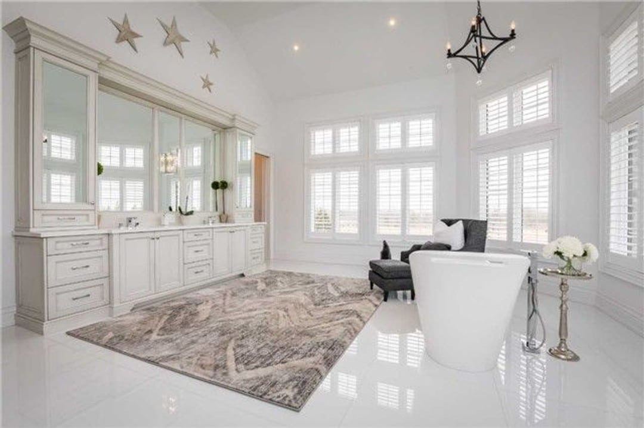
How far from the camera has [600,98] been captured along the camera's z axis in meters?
3.54

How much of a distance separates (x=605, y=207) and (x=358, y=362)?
3.45 metres

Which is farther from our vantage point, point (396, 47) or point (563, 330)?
point (396, 47)

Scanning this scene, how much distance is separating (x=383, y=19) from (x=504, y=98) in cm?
240

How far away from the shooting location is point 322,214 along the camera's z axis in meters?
6.76

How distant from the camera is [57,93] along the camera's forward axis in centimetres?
301

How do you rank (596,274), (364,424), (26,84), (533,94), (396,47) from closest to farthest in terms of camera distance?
(364,424)
(26,84)
(596,274)
(533,94)
(396,47)

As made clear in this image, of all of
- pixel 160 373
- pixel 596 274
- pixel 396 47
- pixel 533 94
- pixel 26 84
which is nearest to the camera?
pixel 160 373

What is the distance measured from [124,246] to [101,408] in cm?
199

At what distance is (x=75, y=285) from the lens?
2.93 meters

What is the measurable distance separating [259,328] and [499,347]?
6.64 feet

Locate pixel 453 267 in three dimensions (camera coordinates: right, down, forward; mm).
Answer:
(918, 375, 2078)

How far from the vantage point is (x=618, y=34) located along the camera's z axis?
3227 millimetres

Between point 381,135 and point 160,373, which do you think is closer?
point 160,373

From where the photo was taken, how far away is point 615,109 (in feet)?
10.6

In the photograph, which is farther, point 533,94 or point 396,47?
point 396,47

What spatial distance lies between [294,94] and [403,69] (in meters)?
2.47

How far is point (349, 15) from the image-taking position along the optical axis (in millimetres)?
5121

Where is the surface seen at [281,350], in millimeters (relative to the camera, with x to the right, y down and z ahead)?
(-331, 1108, 2414)

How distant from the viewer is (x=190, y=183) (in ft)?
15.9

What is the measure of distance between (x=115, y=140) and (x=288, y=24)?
3681 millimetres

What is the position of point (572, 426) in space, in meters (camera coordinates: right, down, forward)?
(1.32, 1.12, 1.57)

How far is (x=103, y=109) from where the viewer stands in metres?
3.68
